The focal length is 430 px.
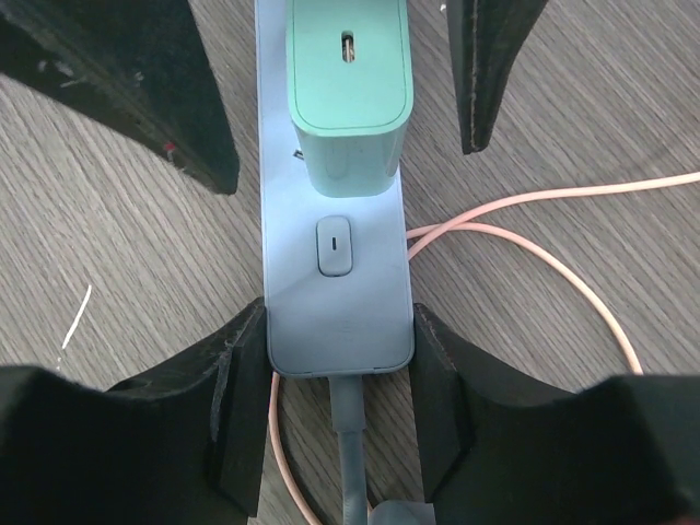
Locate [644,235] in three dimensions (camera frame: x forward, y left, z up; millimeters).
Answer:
(159, -110, 10)

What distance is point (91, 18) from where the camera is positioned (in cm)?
7.4

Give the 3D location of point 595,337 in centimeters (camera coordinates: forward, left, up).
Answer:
(15.3, -8.8, -2.7)

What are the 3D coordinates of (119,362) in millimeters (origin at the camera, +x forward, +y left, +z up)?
(152, 83, -36)

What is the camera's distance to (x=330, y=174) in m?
0.111

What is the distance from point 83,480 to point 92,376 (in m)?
0.124

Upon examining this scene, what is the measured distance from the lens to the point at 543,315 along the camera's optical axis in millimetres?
155

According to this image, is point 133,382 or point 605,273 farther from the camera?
point 605,273

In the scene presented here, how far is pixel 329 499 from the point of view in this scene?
14.5 cm

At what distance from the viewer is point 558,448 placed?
0.153 feet

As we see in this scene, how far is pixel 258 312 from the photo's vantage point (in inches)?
4.92

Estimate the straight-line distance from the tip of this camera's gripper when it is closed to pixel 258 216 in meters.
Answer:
0.049

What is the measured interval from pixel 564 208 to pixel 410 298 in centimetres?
7.8

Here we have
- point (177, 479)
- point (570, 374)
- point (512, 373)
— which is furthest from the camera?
point (570, 374)

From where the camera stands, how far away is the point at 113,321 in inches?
6.08

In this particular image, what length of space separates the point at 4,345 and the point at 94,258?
43mm

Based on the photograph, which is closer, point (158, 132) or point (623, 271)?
point (158, 132)

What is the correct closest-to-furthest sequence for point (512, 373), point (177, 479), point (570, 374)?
point (177, 479) → point (512, 373) → point (570, 374)

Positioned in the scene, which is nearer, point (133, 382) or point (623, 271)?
point (133, 382)

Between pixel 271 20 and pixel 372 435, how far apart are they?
14.5 centimetres

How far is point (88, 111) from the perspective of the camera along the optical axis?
86 mm

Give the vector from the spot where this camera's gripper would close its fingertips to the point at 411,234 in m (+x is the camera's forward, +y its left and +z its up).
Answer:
(0.008, -0.025, 0.028)

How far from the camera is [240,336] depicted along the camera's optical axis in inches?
4.25

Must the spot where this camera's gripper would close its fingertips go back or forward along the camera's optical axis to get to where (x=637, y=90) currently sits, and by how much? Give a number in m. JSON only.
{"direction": "forward", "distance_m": 0.020}

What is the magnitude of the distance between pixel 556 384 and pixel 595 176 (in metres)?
0.080

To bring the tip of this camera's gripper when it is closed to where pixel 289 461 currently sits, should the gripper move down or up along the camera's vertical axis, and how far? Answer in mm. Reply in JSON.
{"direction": "down", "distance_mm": 51}

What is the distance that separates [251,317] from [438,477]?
0.063 m
